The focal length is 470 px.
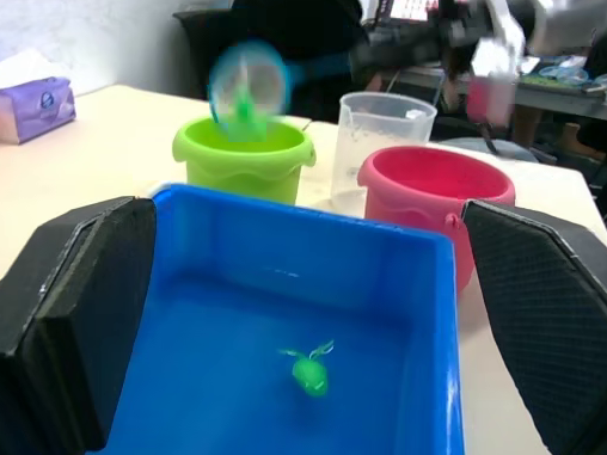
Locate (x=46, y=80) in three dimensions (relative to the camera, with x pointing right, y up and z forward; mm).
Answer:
(-337, 192, 594)

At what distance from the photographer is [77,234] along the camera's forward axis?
6.7cm

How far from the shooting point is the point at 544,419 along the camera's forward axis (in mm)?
71

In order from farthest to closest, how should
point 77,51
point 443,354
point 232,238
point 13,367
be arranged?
point 77,51
point 232,238
point 443,354
point 13,367

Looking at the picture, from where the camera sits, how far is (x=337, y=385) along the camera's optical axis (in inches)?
9.66

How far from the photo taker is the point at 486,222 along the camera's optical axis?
0.089 m

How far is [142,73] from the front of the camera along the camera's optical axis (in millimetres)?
872

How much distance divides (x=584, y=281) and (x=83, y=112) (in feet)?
2.454

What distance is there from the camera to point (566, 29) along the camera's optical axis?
13.11 inches

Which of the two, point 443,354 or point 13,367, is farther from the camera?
point 443,354

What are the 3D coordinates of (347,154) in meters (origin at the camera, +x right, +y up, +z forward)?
(0.038, 0.065, 0.417)

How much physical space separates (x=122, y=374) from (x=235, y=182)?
0.893ft

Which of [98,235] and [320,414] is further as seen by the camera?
[320,414]

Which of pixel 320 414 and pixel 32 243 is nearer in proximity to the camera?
pixel 32 243

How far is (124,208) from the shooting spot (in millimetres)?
77

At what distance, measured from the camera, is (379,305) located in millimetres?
293

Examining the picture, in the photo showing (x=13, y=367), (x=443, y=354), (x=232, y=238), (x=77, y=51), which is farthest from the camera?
(x=77, y=51)

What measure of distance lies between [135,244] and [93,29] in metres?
0.812

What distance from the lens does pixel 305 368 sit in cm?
23.8

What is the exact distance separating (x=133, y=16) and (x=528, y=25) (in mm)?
714

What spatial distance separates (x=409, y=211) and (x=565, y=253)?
0.807 feet

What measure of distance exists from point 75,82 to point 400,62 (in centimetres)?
59.0

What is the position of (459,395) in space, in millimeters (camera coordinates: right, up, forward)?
(54, -58, 161)
